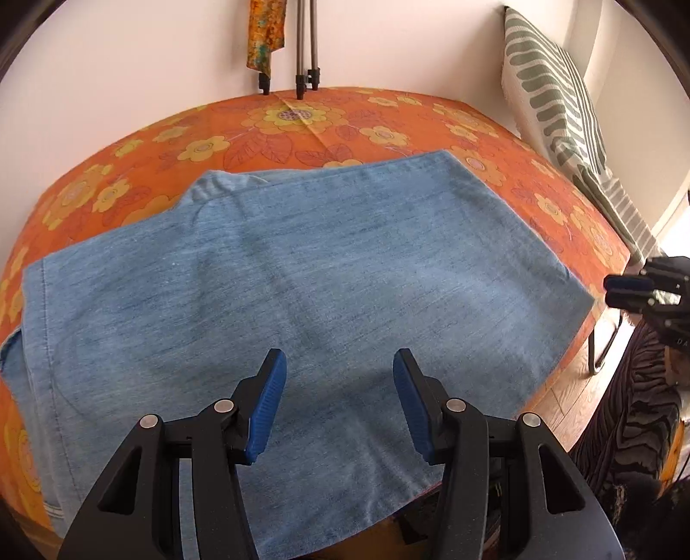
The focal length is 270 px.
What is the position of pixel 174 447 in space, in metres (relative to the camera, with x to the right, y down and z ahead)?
(-0.052, 0.051, 0.060)

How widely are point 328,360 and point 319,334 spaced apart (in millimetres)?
16

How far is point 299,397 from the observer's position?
0.120m

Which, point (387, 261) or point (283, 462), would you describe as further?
point (387, 261)

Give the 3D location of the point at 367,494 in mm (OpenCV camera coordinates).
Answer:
(13, 99, 98)

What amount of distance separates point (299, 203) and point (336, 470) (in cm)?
18.8

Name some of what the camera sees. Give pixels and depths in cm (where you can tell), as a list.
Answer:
- orange flowered tablecloth (302, 116): 35.4 cm
- green striped cushion (552, 99)

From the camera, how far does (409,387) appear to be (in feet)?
0.302

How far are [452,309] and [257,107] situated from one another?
1.494 feet

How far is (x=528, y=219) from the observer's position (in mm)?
263

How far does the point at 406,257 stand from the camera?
0.188 meters

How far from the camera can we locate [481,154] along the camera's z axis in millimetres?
356

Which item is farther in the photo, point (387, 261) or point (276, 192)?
point (276, 192)

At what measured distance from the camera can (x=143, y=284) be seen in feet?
0.456

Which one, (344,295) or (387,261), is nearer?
(344,295)

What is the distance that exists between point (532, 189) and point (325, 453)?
0.449 metres

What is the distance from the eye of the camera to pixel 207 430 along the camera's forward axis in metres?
0.063

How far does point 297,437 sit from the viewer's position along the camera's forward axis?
0.108 meters
